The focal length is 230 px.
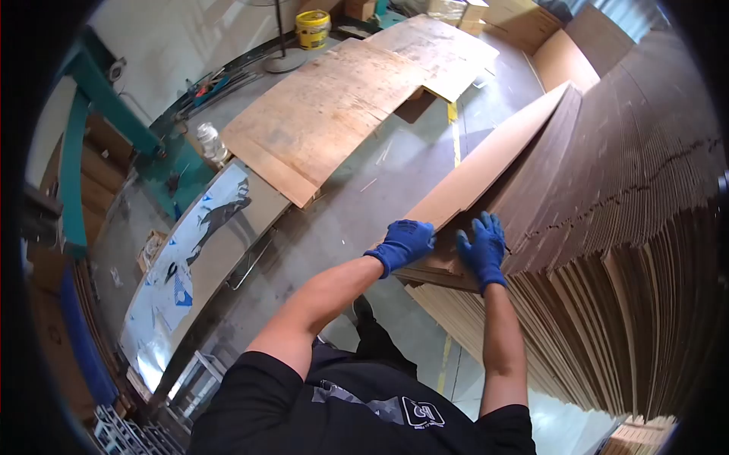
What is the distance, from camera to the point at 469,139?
1648 millimetres

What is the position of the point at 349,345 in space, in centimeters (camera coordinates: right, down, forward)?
(-13.5, 56.1, 101.3)

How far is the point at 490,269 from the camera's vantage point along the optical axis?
420 mm

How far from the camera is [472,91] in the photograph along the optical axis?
167.7cm

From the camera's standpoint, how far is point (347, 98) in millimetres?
1299

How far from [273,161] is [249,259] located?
1.885 feet

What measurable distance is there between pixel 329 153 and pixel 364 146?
15.46 inches

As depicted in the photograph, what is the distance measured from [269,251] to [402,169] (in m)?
0.96

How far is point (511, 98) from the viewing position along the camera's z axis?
6.587 feet

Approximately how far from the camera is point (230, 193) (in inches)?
43.11

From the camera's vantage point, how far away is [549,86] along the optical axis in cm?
218.2

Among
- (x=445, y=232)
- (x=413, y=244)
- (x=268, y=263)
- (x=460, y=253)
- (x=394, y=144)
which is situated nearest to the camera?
(x=413, y=244)

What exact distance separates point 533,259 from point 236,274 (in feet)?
4.49

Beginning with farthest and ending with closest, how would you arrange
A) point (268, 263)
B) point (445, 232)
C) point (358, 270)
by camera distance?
point (268, 263) > point (445, 232) > point (358, 270)

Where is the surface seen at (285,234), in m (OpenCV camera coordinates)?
(-0.525, 0.034, 1.260)

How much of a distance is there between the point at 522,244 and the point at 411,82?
140.6 cm

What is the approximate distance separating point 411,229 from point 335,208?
981 mm

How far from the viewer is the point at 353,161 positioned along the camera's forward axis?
145.5cm

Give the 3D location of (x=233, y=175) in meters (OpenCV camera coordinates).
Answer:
(-0.812, -0.301, 1.115)

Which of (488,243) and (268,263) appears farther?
(268,263)

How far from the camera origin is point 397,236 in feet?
1.46

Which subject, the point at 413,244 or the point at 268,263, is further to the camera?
the point at 268,263

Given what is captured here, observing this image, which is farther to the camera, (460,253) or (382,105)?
(382,105)
